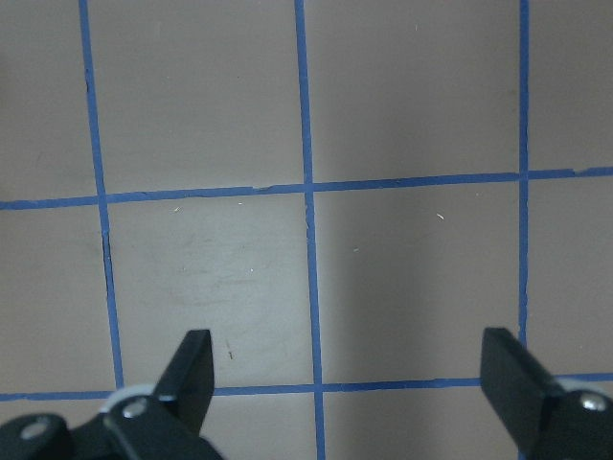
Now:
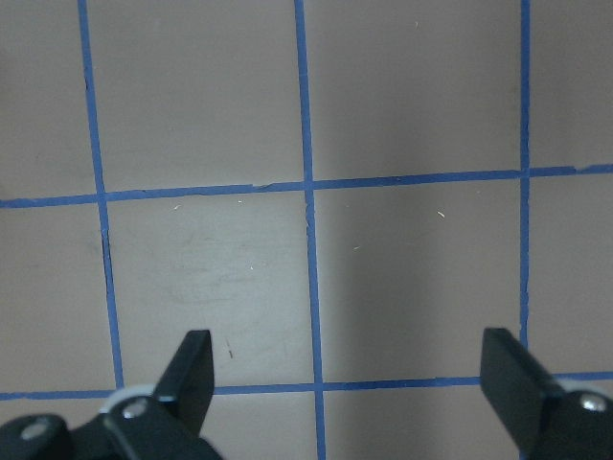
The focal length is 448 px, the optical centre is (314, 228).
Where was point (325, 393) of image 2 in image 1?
[324, 394]
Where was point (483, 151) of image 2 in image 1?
[482, 154]
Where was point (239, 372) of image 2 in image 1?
[239, 373]
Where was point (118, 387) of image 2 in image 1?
[118, 387]
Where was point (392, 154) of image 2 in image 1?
[391, 157]
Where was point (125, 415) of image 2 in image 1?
on the gripper
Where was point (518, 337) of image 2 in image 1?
[517, 338]
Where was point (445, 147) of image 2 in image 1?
[445, 149]
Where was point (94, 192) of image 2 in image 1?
[95, 194]
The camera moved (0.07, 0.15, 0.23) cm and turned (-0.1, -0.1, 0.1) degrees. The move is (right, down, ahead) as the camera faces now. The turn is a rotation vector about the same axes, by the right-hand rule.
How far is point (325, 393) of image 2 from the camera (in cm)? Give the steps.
In image 1: (324, 394)
Lens distortion: small
Corrected for the turn = (324, 394) rotated by (0.1, 0.1, -0.1) degrees = (325, 393)
Disparity in x = 325 − 325 = 0 px, too small to triangulate
Depth by eye ≈ 53.4 cm
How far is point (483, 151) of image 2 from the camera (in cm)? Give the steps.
In image 1: (482, 154)
Lens distortion: small
Corrected for the turn = (482, 154) rotated by (0.1, 0.1, -0.1) degrees = (483, 153)
Disparity in y = 153 − 151 = 2 px, too small to triangulate
Depth by eye ≈ 49.5 cm
